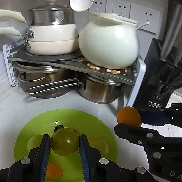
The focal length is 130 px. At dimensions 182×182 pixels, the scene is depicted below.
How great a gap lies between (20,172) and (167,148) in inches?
4.44

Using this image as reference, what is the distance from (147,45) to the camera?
0.419m

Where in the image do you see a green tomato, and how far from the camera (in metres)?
[64, 141], 0.103 metres

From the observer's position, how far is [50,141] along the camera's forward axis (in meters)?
0.107

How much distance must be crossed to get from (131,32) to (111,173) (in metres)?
0.273

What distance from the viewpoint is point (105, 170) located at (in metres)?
0.069

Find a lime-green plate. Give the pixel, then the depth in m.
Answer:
(98,128), 0.294 m

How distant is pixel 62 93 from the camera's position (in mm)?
394

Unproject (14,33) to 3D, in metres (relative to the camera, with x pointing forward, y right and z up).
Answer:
(0.272, -0.198, 0.167)

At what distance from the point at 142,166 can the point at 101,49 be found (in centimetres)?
27.9

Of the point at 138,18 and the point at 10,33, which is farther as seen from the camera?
the point at 138,18

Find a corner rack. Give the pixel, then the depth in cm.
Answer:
(72, 63), 31.0 cm

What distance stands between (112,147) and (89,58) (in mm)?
209

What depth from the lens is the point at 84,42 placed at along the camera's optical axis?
273 millimetres

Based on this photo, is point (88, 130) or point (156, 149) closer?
point (156, 149)

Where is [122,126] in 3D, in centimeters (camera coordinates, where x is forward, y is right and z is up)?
(13.6, 3.7, -3.9)

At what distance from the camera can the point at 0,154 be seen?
19.6 cm

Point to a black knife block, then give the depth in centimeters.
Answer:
[148, 83], 30.8 centimeters

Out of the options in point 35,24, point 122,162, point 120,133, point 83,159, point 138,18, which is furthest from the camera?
point 138,18

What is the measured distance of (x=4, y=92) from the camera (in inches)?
14.55

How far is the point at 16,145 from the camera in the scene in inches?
8.21

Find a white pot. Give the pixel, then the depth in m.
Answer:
(108, 43), 0.251 m
